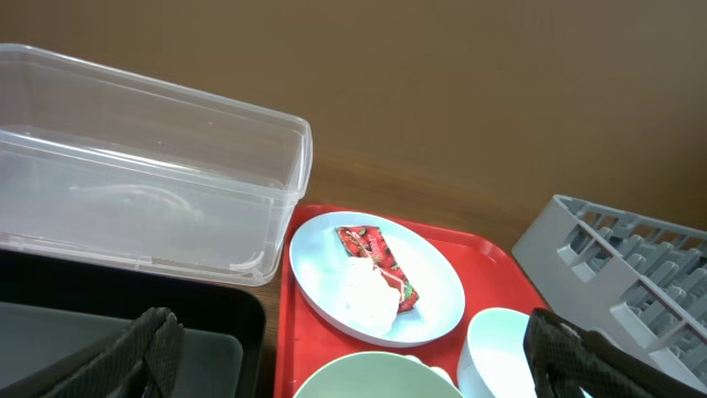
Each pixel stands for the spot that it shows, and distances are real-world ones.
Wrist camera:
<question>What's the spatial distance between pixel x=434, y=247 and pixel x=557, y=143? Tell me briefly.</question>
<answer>Somewhere around 0.361m.</answer>
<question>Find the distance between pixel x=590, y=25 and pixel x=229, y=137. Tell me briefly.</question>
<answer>~0.545m</answer>
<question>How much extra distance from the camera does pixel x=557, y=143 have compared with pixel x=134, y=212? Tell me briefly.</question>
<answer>My estimate is 0.332m.</answer>
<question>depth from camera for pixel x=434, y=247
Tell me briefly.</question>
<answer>It's 0.427m away.</answer>
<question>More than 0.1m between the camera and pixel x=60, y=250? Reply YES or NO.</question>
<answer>YES.</answer>
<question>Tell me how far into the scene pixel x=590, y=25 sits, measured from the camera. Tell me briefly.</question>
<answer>The camera is 0.530m from pixel x=590, y=25.</answer>
